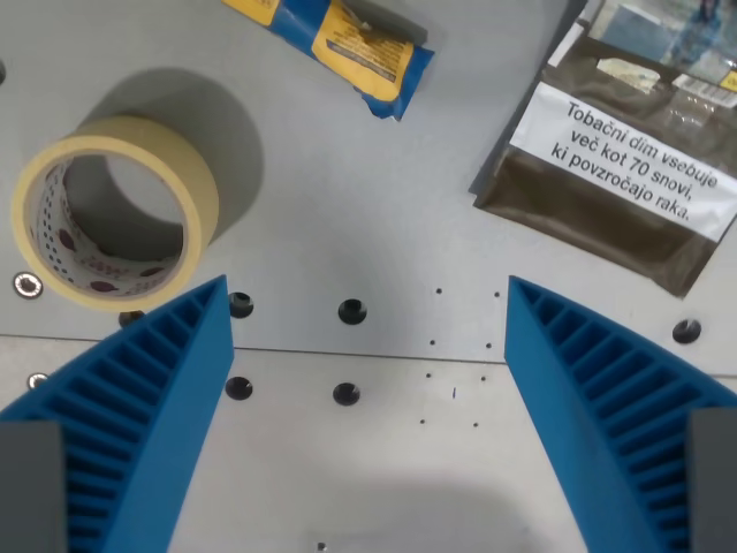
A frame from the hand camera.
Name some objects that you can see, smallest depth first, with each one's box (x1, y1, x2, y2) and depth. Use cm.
blue yellow snack wrapper: [222, 0, 433, 120]; 34.6 cm
beige masking tape roll: [12, 116, 219, 312]; 38.1 cm
brown tobacco pouch: [476, 37, 737, 297]; 38.8 cm

